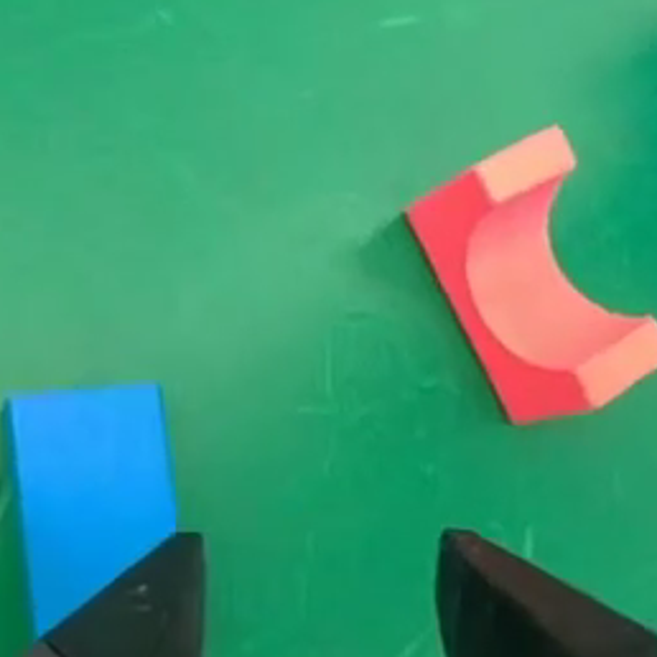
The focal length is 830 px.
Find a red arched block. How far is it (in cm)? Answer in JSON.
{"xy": [536, 306], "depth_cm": 19.9}
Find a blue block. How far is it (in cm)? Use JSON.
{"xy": [90, 495], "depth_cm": 14.9}
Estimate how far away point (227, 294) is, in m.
0.18
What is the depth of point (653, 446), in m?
0.23
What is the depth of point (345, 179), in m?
0.20
